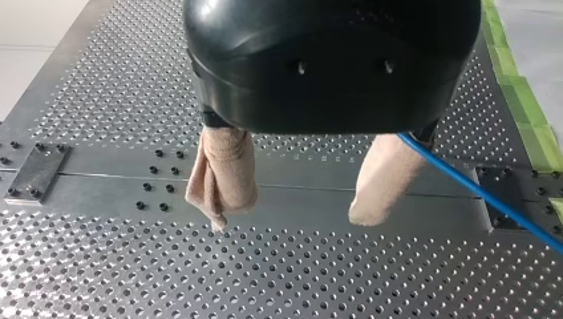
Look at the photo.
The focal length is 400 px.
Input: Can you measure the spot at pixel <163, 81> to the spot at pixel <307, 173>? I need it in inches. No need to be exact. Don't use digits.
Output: twelve inches
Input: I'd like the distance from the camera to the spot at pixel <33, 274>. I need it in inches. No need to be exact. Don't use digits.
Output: eighteen inches
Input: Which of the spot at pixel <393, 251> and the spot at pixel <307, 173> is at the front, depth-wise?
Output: the spot at pixel <393, 251>
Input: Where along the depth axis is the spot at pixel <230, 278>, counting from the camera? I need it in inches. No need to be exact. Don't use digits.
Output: eighteen inches
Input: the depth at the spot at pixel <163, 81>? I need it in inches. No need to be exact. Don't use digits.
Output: twenty-seven inches
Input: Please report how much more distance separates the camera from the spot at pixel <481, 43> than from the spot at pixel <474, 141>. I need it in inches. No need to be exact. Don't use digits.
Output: six inches
